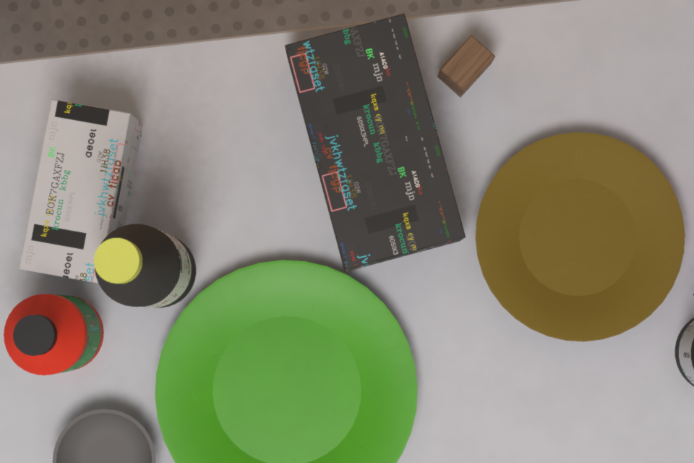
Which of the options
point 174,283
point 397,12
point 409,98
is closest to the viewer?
point 174,283

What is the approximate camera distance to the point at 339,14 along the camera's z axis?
1.893 meters

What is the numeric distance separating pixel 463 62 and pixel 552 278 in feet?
0.621

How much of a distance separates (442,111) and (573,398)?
10.10 inches

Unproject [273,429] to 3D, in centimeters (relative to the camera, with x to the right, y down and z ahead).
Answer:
(-5.9, 15.9, 121.8)

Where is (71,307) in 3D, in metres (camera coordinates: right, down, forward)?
(-0.207, 0.057, 1.136)

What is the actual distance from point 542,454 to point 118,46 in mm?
902

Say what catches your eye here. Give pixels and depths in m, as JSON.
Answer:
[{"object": "block", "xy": [465, 66], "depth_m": 1.200}, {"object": "bottle", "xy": [53, 333], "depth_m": 1.098}]

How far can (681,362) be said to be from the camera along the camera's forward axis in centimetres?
120.6

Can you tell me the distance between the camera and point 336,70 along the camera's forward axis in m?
1.171

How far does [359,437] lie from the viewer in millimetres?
1214

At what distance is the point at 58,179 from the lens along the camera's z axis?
115.8 centimetres

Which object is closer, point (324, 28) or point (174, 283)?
point (174, 283)

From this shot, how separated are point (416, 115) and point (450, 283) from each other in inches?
5.85

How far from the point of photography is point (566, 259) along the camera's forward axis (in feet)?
4.023

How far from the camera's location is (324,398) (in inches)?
48.02

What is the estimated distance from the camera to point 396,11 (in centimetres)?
189.3
